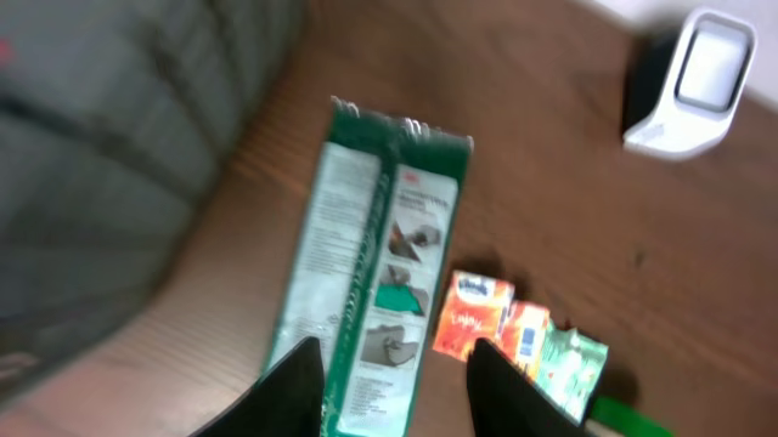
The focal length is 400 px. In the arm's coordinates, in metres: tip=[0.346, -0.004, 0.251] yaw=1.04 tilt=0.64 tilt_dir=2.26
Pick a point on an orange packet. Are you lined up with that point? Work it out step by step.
Orange packet: pixel (479, 296)
Spot straight below the gripper: (318, 296)
Gap right in the image ≈ 0.141 m
Gap up in the image ≈ 0.001 m
Image right, in the arm's axes = (cos(yaw), sin(yaw)) = (cos(1.04), sin(1.04)) = (0.506, 0.862)
Image up, in the arm's axes = (-sin(yaw), cos(yaw)) = (-0.862, 0.506)
Move = gap right × image right + gap up × image up = 0.141 × (0.506, 0.862) + 0.001 × (-0.862, 0.506) = (0.070, 0.122) m
New position = tip + move = (0.346, -0.004) + (0.070, 0.122) = (0.416, 0.118) m
Distance to move = √(0.070² + 0.122²) = 0.141 m
Lined up (within 0.02 m)? 0.141 ≥ 0.02, so no
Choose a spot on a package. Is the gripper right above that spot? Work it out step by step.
Package: pixel (393, 163)
Spot straight below the gripper: (318, 296)
Gap right in the image ≈ 0.066 m
Gap up in the image ≈ 0.126 m
Image right, in the arm's axes = (cos(yaw), sin(yaw)) = (cos(1.04), sin(1.04)) = (0.506, 0.862)
Image up, in the arm's axes = (-sin(yaw), cos(yaw)) = (-0.862, 0.506)
Move = gap right × image right + gap up × image up = 0.066 × (0.506, 0.862) + 0.126 × (-0.862, 0.506) = (-0.075, 0.121) m
New position = tip + move = (0.346, -0.004) + (-0.075, 0.121) = (0.271, 0.117) m
Distance to move = √((-0.075)² + 0.121²) = 0.142 m
Lined up (within 0.02 m)? 0.142 ≥ 0.02, so no
